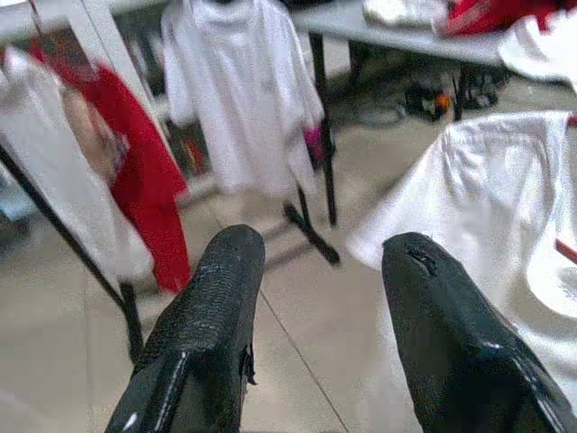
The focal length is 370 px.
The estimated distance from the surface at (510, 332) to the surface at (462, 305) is 0.8 centimeters.
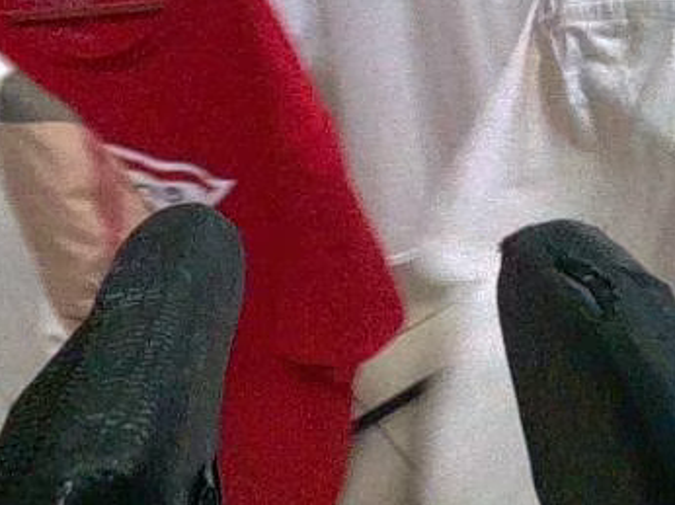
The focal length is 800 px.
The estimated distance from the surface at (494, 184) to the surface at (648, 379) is 32.9 centimeters.
